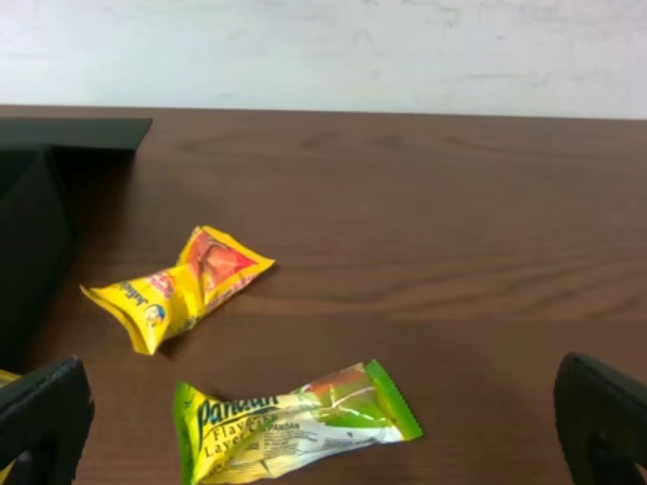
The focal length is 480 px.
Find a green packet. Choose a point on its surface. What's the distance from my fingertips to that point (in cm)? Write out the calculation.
Where the fingertips would meet: at (313, 392), depth ≈ 9.5 cm
Green packet: at (257, 438), depth ≈ 23.2 cm
Ahead = object depth - fingertip depth = 23.2 - 9.5 = 13.7 cm
Right of the fingertips ≈ -2.7 cm
Down from the fingertips ≈ 7.3 cm
Distance = √(ahead² + right² + down²) = √(13.7² + (-2.7)² + 7.3²) = 15.8 cm
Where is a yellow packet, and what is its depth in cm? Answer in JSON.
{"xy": [159, 301], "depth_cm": 28.9}
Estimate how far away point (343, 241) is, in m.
0.394
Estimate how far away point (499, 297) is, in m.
0.345
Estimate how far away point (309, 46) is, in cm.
57.6
